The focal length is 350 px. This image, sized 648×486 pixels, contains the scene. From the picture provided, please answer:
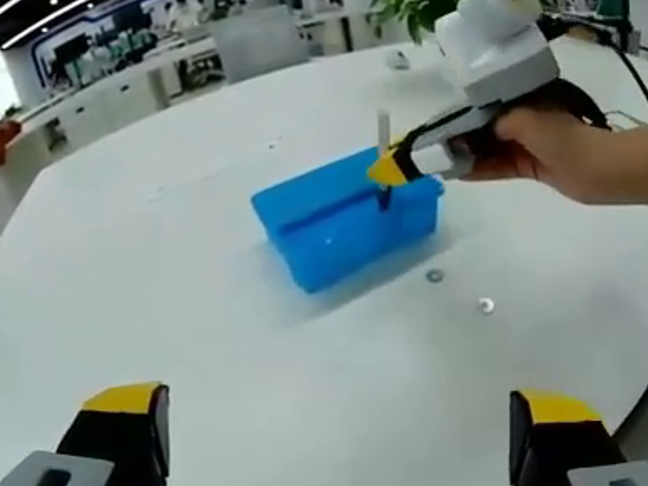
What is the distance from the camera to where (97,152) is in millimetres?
796

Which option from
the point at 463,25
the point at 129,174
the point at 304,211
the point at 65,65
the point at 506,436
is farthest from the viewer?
the point at 65,65

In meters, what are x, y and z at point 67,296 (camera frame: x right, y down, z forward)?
(-0.344, 0.078, 0.379)

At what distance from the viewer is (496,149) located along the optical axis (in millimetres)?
228

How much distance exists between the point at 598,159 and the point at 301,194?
297 mm

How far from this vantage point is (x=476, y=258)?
0.318m

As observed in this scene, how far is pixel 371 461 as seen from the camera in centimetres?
20.3

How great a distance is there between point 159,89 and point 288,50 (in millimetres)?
1645

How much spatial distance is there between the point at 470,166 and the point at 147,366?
0.326 meters

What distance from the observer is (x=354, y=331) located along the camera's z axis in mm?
286

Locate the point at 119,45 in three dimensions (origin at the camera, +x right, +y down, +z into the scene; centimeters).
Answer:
(-304.4, -278.5, 392.0)

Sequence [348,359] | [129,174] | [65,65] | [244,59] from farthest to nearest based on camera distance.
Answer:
1. [65,65]
2. [244,59]
3. [129,174]
4. [348,359]

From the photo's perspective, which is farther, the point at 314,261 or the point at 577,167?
the point at 314,261

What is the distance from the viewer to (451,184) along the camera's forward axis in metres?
0.412

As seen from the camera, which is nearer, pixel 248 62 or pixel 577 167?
pixel 577 167

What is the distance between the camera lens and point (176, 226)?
45.1 centimetres

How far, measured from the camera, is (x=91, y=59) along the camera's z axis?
12.555ft

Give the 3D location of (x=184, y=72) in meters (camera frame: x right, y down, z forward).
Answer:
(-1.933, -2.272, 4.133)

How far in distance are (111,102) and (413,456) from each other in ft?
8.961

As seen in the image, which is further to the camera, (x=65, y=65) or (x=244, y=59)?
(x=65, y=65)

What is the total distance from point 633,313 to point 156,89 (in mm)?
2950

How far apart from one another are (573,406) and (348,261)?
252 millimetres

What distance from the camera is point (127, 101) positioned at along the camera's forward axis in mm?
2131
